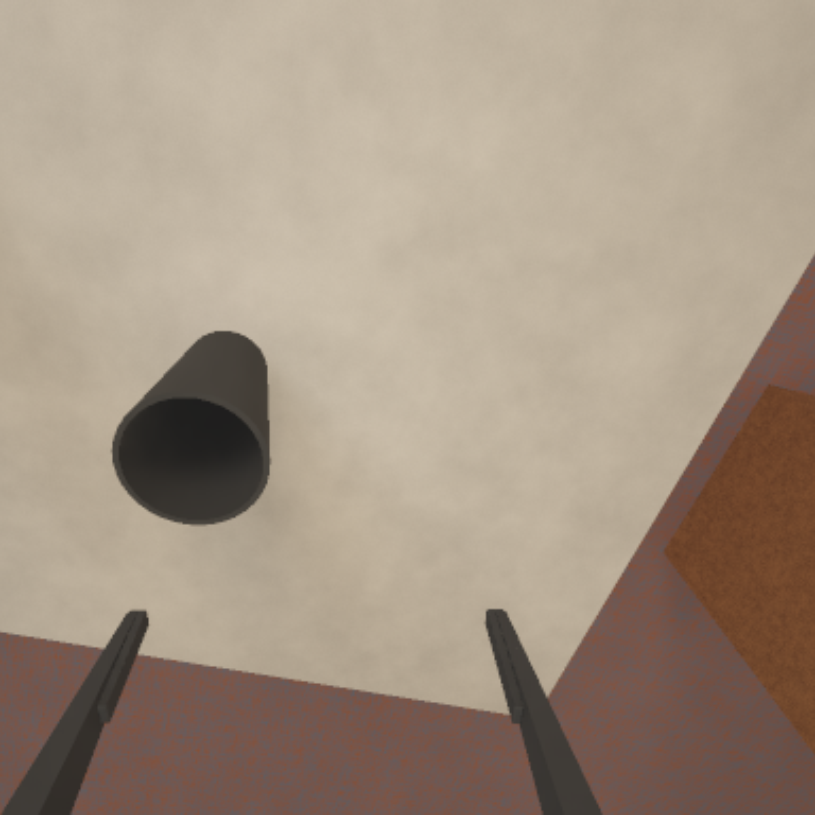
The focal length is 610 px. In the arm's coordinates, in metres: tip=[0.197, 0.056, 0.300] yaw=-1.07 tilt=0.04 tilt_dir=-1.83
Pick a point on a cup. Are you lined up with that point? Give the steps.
Cup: at (200, 438)
Spot straight below the gripper: (322, 332)
Gap right in the image ≈ -0.070 m
Gap up in the image ≈ -0.045 m
Image right, in the arm's axes = (cos(yaw), sin(yaw)) = (cos(-1.07), sin(-1.07)) = (0.480, -0.877)
Image up, in the arm's axes = (-sin(yaw), cos(yaw)) = (0.877, 0.480)
Move = gap right · image right + gap up · image up = -0.070 · (0.480, -0.877) + (-0.045) · (0.877, 0.480) = (-0.073, 0.040) m
Goal = tip + move = (0.197, 0.056) + (-0.073, 0.040) = (0.124, 0.096) m
Length of the move = √((-0.073)² + 0.040²) = 0.083 m
Lined up (within 0.02 m)? 0.083 ≥ 0.02, so no
